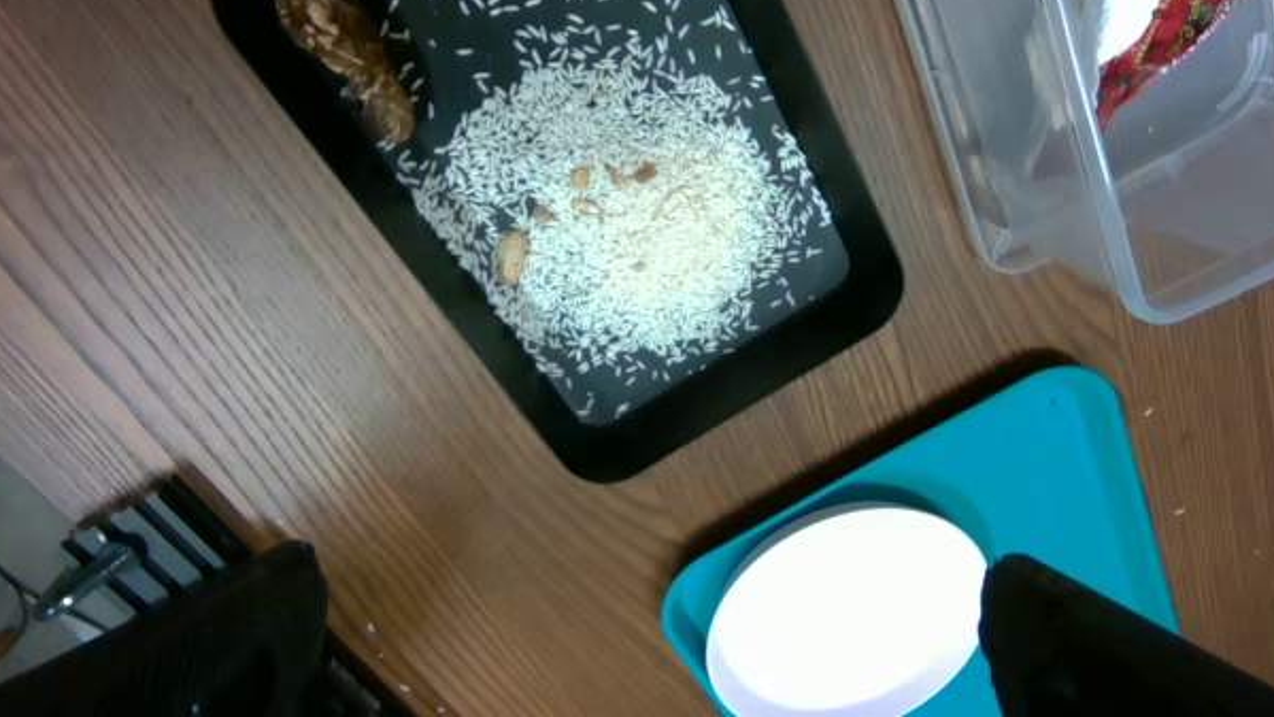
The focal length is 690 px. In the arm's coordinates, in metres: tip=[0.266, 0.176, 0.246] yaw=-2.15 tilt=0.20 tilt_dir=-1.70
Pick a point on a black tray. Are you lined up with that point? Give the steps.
Black tray: pixel (609, 452)
Where the gripper would land: (563, 218)
Gap right in the image ≈ 0.019 m
Gap up in the image ≈ -0.122 m
Image right, in the arm's axes = (cos(yaw), sin(yaw)) = (cos(-2.15), sin(-2.15)) = (-0.547, -0.837)
Image up, in the arm's axes = (-sin(yaw), cos(yaw)) = (0.837, -0.547)
Move = gap right × image right + gap up × image up = 0.019 × (-0.547, -0.837) + (-0.122) × (0.837, -0.547) = (-0.113, 0.051) m
Target = tip + move = (0.266, 0.176) + (-0.113, 0.051) = (0.153, 0.227) m
Distance to move = √((-0.113)² + 0.051²) = 0.124 m
Lined up (within 0.02 m)? 0.124 ≥ 0.02, so no
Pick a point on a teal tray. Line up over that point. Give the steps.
Teal tray: pixel (1021, 469)
Where the gripper would land: (563, 218)
Gap right in the image ≈ 0.279 m
Gap up in the image ≈ -0.165 m
Image right, in the arm's axes = (cos(yaw), sin(yaw)) = (cos(-2.15), sin(-2.15)) = (-0.547, -0.837)
Image up, in the arm's axes = (-sin(yaw), cos(yaw)) = (0.837, -0.547)
Move = gap right × image right + gap up × image up = 0.279 × (-0.547, -0.837) + (-0.165) × (0.837, -0.547) = (-0.291, -0.143) m
Target = tip + move = (0.266, 0.176) + (-0.291, -0.143) = (-0.025, 0.033) m
Distance to move = √((-0.291)² + (-0.143)²) = 0.324 m
Lined up already (within 0.02 m)? 0.324 ≥ 0.02, so no
